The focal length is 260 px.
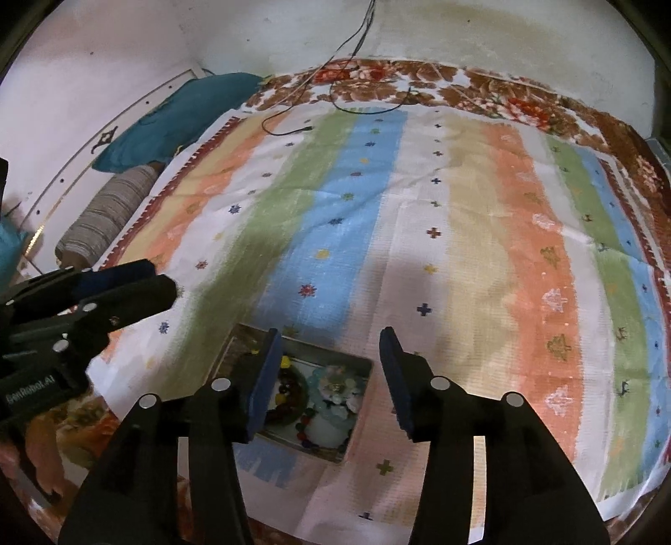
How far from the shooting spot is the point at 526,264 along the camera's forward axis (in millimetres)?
278

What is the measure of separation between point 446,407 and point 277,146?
60.6 cm

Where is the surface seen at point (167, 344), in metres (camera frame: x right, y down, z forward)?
(-0.230, 0.097, 0.292)

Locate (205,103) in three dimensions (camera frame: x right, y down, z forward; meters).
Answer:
(-0.455, -0.599, 0.673)

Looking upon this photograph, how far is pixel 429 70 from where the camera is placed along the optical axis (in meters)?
0.623

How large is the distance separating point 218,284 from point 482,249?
0.367 m

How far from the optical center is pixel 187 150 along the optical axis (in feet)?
2.094

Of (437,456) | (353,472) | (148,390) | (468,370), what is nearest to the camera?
(437,456)

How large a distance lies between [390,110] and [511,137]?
0.322 meters

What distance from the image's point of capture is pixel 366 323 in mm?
282

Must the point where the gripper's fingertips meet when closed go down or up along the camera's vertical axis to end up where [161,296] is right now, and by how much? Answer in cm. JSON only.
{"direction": "up", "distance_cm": 2.6}

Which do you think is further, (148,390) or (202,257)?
(202,257)

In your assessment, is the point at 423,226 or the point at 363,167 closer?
the point at 423,226

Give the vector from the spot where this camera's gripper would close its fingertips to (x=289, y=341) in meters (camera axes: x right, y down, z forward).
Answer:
(-0.042, 0.024, 0.097)

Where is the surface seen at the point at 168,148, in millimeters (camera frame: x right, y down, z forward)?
(-507, -384, 599)

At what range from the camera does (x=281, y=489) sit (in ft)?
0.574

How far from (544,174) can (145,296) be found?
2.077 feet

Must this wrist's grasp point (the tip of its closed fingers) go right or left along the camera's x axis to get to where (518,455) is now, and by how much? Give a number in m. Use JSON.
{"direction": "right", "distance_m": 0.048}

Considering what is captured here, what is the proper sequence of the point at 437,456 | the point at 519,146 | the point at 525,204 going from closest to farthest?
1. the point at 437,456
2. the point at 525,204
3. the point at 519,146

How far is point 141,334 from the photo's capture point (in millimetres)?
305

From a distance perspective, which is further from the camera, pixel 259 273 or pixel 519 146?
pixel 519 146

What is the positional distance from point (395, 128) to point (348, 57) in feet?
1.749

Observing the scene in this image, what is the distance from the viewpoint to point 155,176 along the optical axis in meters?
0.572

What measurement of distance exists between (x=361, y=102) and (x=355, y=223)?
0.501m

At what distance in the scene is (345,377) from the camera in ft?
0.766

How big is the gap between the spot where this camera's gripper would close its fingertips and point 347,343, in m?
0.149

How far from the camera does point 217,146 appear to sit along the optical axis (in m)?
0.626
